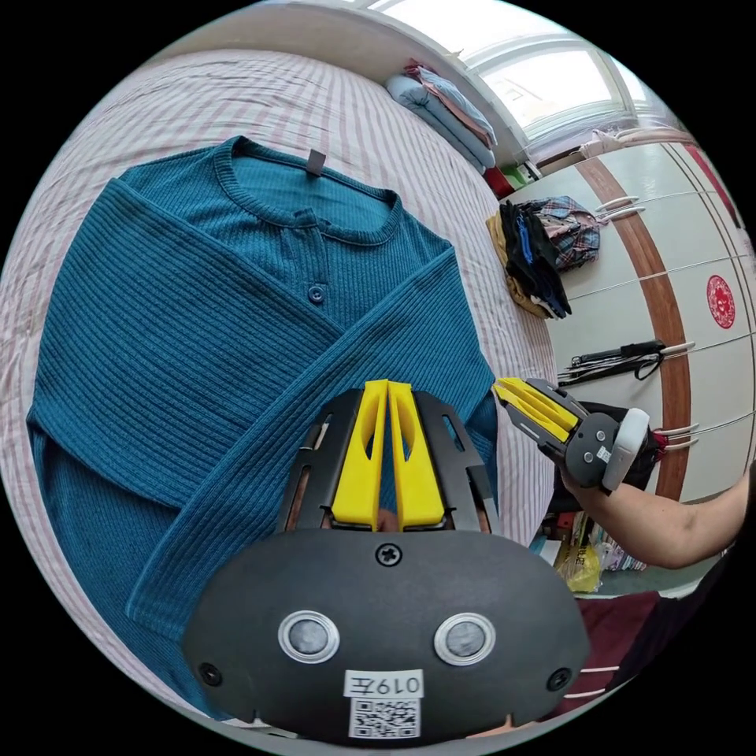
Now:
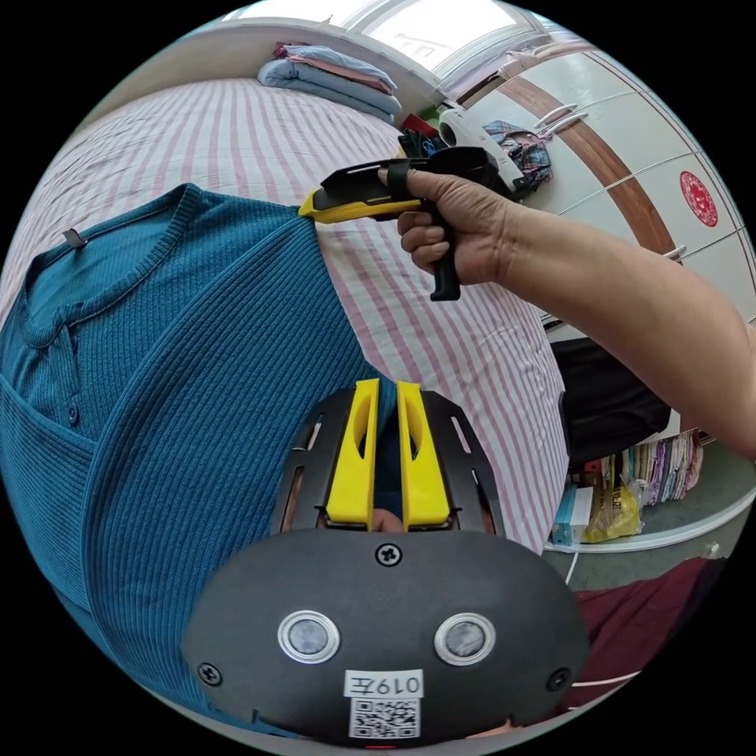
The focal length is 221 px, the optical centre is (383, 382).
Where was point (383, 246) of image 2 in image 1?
[483, 289]
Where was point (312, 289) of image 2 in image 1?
[460, 303]
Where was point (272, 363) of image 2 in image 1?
[445, 335]
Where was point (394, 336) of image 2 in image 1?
[486, 347]
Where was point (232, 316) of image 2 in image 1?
[428, 299]
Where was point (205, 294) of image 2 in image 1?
[416, 279]
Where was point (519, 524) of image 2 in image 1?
[519, 511]
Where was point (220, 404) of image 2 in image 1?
[422, 344]
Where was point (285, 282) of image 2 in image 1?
[449, 293]
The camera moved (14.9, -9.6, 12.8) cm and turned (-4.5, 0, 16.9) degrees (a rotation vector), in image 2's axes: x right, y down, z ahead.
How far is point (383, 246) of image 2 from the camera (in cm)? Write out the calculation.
In image 1: (483, 289)
Lens distortion: too large to triangulate
Depth ≈ 29.1 cm
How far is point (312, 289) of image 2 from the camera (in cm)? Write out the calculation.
In image 1: (460, 303)
Lens distortion: too large to triangulate
Depth ≈ 19.9 cm
